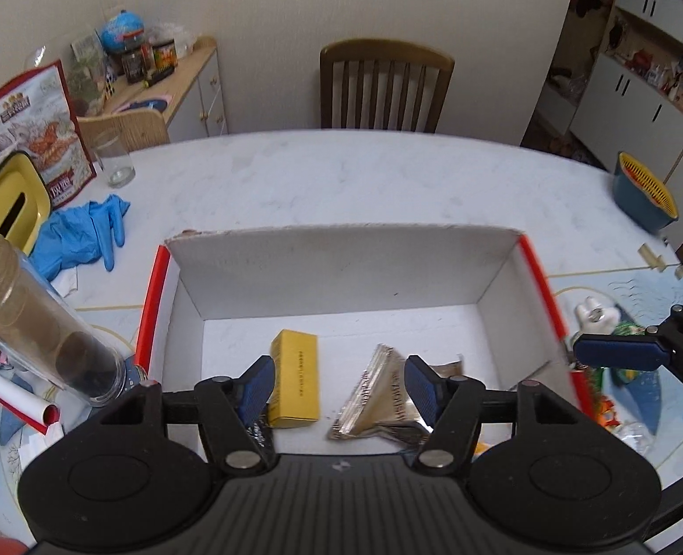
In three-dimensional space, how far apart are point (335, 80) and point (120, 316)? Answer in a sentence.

That's roughly 0.961 m.

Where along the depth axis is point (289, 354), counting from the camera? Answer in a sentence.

Its depth is about 0.240 m.

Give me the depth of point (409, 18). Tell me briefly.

0.814 m.

